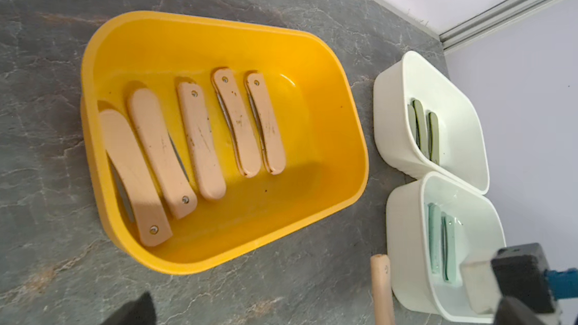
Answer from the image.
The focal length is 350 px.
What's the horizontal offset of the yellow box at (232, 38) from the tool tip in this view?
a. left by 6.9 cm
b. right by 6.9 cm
a
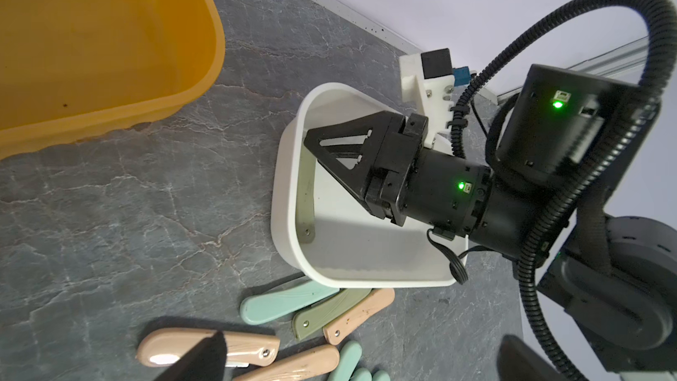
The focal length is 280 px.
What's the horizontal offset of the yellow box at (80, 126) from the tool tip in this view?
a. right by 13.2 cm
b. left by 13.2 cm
b
